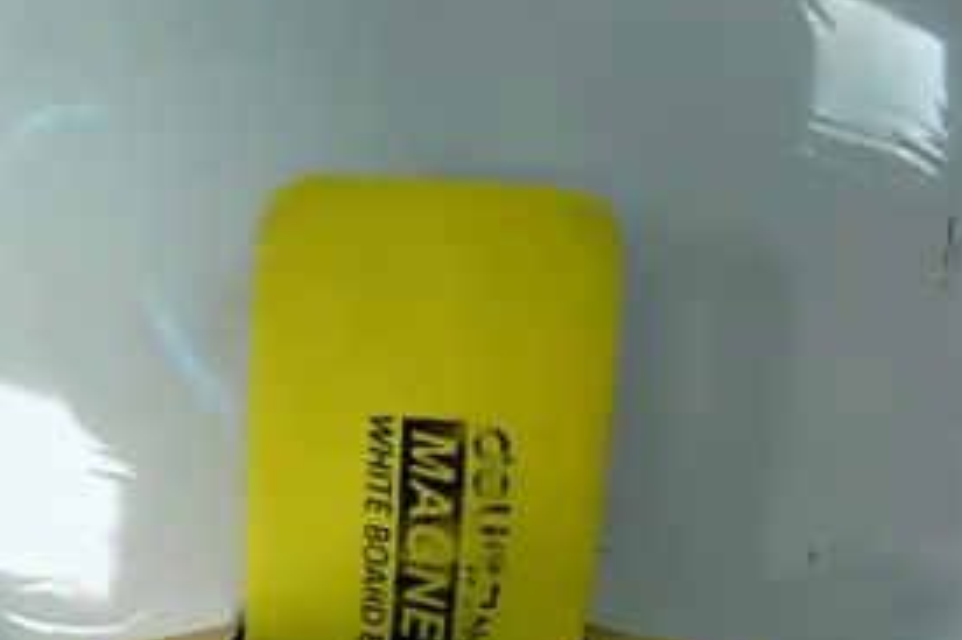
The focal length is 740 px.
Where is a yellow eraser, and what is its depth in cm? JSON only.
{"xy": [432, 361], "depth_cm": 8.8}
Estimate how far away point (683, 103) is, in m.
0.13
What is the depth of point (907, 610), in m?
0.12
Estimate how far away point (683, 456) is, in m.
0.12
